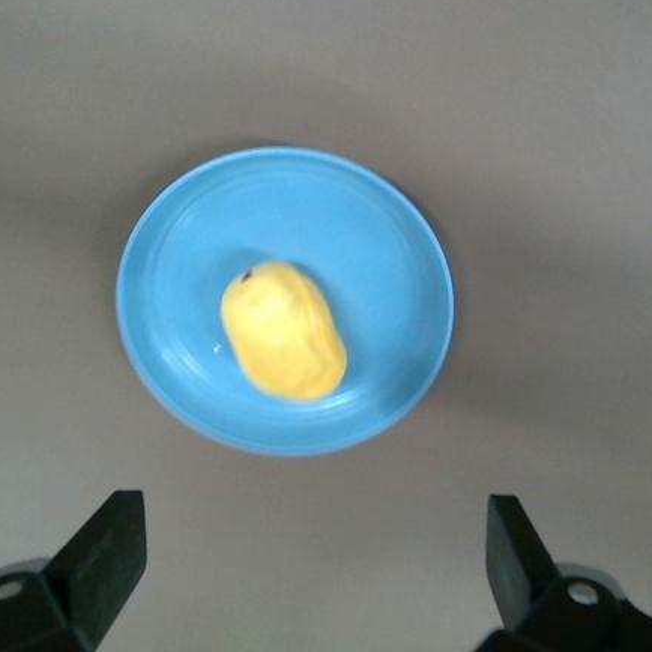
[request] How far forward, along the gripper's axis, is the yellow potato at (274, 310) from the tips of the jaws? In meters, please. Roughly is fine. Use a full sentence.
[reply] Counting only the direction the gripper points, the yellow potato at (274, 310) is ahead of the jaw tips by 0.15 meters.
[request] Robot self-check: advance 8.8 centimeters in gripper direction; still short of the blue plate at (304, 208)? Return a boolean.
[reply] true
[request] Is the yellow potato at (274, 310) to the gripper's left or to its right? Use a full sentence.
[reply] Aligning the TCP with the yellow potato at (274, 310) requires a shift to the left.
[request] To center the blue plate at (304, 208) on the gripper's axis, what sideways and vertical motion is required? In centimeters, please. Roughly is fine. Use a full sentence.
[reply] The sideways and vertical offset from the gripper's axis to the blue plate at (304, 208) is 2 centimeters left and 9 centimeters up.
